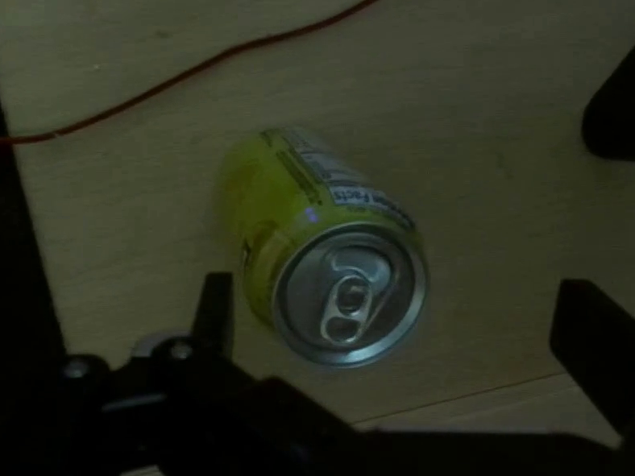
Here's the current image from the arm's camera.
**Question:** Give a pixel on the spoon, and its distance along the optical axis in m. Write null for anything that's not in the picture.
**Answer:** null

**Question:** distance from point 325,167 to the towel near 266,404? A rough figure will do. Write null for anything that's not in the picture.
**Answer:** null

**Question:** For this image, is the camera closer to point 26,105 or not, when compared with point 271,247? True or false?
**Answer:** False

